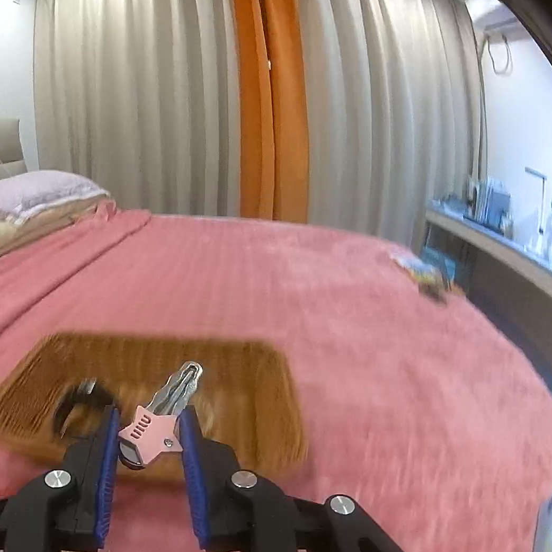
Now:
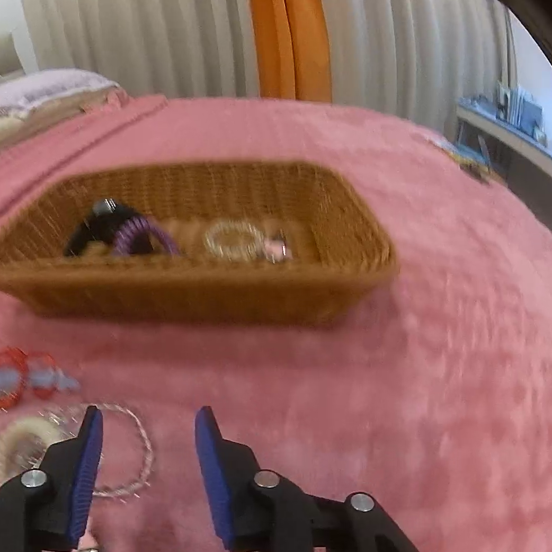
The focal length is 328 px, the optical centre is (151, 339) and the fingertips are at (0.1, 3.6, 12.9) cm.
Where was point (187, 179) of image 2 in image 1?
[157, 350]
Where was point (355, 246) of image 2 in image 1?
[279, 432]
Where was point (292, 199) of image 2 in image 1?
[242, 373]
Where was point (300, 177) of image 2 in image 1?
[250, 355]
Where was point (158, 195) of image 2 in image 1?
[131, 360]
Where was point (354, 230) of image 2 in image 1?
[280, 418]
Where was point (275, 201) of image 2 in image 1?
[227, 374]
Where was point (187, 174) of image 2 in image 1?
[158, 345]
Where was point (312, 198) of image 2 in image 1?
[257, 376]
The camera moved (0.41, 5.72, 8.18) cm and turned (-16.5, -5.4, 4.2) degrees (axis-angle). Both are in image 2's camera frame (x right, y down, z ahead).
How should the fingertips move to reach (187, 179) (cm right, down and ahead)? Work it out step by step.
Same point in image 1: (157, 350)
Lens distortion: too large to triangulate
Depth ≈ 28.9 cm
Right of the camera ≈ 3.5 cm
Down from the camera ≈ -15.5 cm
Offset = (right, down, depth) - fingertips = (3.5, -15.5, 28.9) - (0.1, 3.6, 12.9) = (3.4, -19.1, 16.0) cm
Between the fingers? no
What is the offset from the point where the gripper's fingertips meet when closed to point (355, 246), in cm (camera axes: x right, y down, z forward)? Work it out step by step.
Same point in image 1: (279, 432)
Lens distortion: too large to triangulate
Depth ≈ 18.2 cm
Right of the camera ≈ 13.7 cm
Down from the camera ≈ -6.2 cm
Offset = (right, down, depth) - fingertips = (13.7, -6.2, 18.2) - (0.1, 3.6, 12.9) = (13.6, -9.8, 5.3) cm
Between the fingers? no
